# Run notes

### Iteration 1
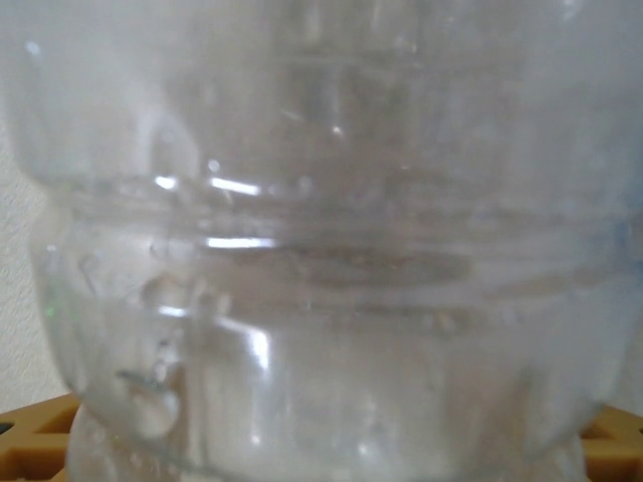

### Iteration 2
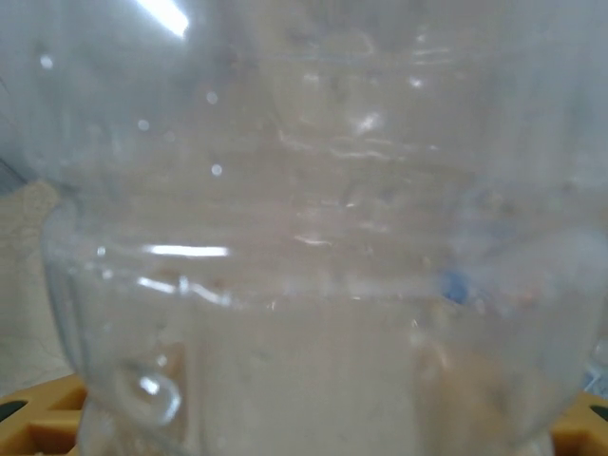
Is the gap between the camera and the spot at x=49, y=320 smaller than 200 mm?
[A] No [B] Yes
[A]
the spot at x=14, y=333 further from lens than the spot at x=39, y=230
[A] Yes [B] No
[B]
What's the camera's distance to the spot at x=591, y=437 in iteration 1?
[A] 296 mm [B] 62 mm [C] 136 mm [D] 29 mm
[B]
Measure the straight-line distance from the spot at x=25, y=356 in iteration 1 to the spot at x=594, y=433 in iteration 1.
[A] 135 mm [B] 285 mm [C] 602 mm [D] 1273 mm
[A]
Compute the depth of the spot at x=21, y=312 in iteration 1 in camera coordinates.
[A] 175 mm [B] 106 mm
[B]
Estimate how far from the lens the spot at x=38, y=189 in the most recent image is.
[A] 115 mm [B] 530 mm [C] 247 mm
[B]
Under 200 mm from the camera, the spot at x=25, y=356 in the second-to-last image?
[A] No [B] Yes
[B]
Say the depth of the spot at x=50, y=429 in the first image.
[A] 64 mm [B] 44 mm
[A]
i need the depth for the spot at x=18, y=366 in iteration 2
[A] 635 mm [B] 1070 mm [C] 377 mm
[C]
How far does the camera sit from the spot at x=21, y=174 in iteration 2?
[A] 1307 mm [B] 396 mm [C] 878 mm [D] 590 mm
[D]
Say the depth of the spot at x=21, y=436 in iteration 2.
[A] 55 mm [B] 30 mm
[A]
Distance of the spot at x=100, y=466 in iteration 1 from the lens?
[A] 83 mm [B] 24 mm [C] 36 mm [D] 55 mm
[D]
